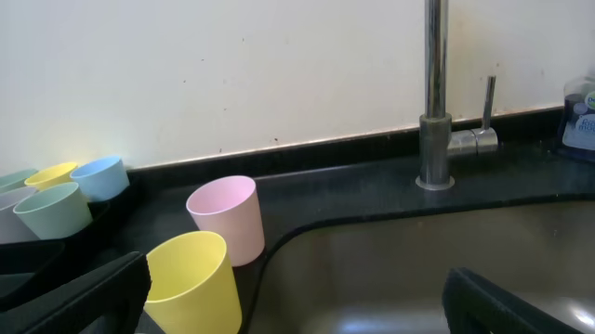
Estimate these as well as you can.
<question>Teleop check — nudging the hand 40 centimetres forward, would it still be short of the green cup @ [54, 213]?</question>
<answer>no</answer>
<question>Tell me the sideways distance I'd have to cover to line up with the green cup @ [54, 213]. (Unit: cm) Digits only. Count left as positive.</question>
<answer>32.3</answer>
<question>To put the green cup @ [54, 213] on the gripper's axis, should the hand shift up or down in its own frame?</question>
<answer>down</answer>
